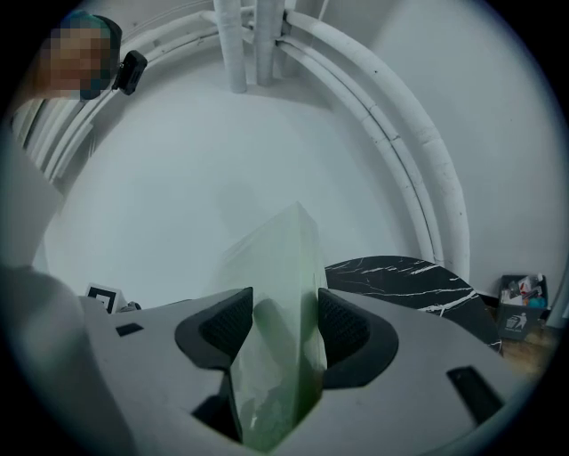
The depth at the surface at (401, 206) is 0.670 m.
As far as I can tell, the surface at (256, 164) is 0.684 m from the camera.
The depth at the surface at (363, 222) is 0.728 m.
The distance from the surface at (256, 164) to the surface at (401, 206) is 0.897 m.
The surface at (352, 166) appears at a camera distance of 0.741 m.
